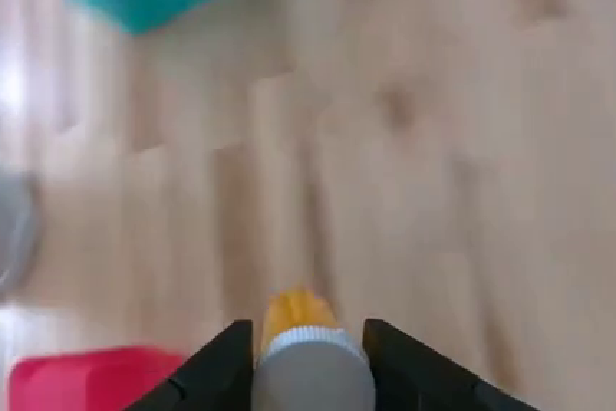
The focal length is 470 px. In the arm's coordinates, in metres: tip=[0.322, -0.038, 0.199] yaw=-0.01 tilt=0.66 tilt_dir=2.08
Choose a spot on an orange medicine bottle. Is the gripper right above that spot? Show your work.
Orange medicine bottle: at (310, 391)
Going straight down, the gripper lands at: (314, 343)
Gap right in the picture ≈ 0.004 m
Gap up in the picture ≈ -0.010 m
Picture right, in the arm's axes = (cos(yaw), sin(yaw)) = (cos(-0.01), sin(-0.01)) = (1.000, -0.010)
Picture up, in the arm's axes = (-sin(yaw), cos(yaw)) = (0.010, 1.000)
Move = gap right × picture right + gap up × picture up = 0.004 × (1.000, -0.010) + (-0.010) × (0.010, 1.000) = (0.004, -0.010) m
Goal = tip + move = (0.322, -0.038) + (0.004, -0.010) = (0.326, -0.048) m
Distance to move = √(0.004² + (-0.010)²) = 0.011 m
Lined up (within 0.02 m)? 0.011 < 0.02, so yes
